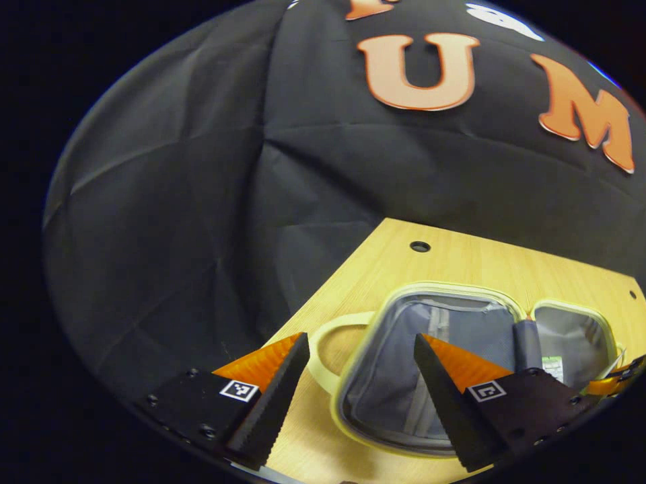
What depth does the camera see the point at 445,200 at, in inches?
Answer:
Relative to the camera, the point at 445,200 sits at a depth of 21.2 in.
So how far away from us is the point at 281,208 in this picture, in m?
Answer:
The point at 281,208 lies at roughly 0.735 m from the camera.
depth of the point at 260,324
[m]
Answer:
The range from the camera to the point at 260,324 is 0.882 m.
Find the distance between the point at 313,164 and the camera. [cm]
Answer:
From the lens, the point at 313,164 is about 65.8 cm away.
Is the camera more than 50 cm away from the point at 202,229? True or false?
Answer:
True.
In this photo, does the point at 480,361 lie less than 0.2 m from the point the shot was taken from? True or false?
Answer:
True.
